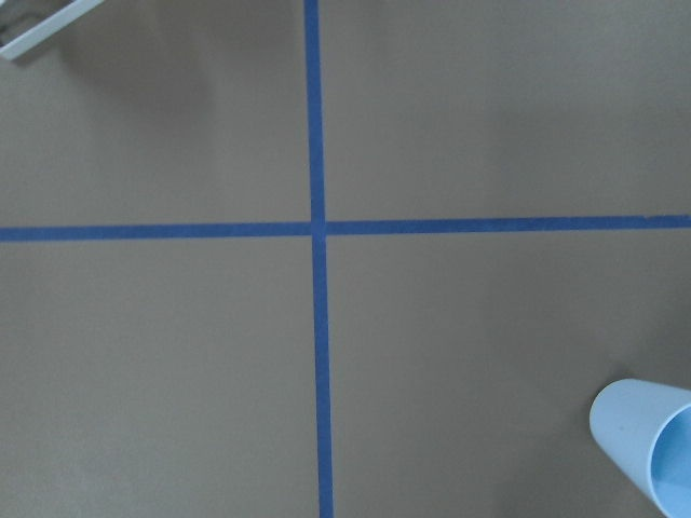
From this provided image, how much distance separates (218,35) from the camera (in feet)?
1.129

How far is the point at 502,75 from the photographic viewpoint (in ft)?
1.159

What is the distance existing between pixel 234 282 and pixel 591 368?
26.3 cm

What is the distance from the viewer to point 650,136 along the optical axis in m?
0.359

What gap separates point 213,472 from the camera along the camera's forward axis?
0.355m

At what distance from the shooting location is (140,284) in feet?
1.141

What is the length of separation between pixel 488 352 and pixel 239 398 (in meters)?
0.180

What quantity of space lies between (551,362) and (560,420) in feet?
0.143

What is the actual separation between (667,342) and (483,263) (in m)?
0.149

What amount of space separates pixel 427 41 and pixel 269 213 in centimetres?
16.3

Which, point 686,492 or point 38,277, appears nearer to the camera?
point 686,492

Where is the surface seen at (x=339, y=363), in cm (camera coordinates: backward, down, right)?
(-35.6, 7.2, -0.5)

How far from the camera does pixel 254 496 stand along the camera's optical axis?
0.356 m

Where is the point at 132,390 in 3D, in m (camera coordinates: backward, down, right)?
(-0.350, 0.090, -0.149)

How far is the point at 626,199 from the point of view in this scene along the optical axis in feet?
1.181

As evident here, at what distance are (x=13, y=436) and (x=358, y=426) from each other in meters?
0.241

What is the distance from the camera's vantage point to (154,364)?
0.350m

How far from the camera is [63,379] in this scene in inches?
13.70

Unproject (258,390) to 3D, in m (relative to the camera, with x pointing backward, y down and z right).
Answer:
(-0.354, 0.090, -0.062)
